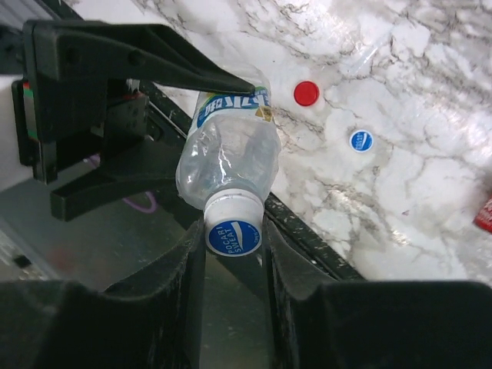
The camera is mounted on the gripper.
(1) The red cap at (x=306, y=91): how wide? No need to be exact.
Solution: 3 cm.
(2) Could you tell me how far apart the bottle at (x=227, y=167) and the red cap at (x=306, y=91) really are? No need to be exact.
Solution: 26 cm.
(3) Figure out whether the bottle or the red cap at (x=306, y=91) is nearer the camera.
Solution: The bottle.
